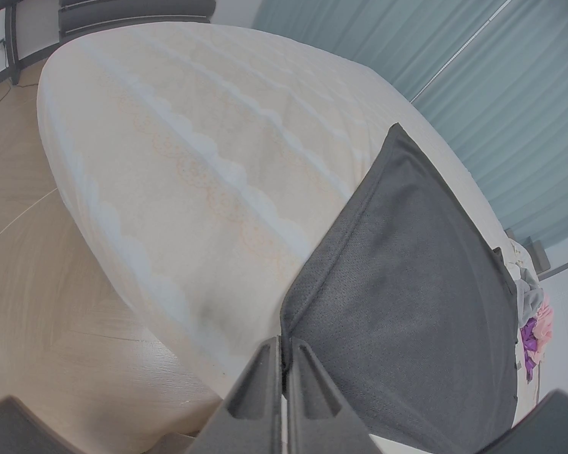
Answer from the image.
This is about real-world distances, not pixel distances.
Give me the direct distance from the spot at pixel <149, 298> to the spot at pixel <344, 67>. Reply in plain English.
Going straight from the spot at pixel <149, 298> to the spot at pixel <344, 67> covers 778 mm.
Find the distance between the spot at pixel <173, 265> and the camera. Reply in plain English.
The distance between the camera and the spot at pixel <173, 265> comes out to 90 mm.
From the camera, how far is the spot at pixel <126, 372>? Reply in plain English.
In camera coordinates, the spot at pixel <126, 372> has a depth of 295 mm.
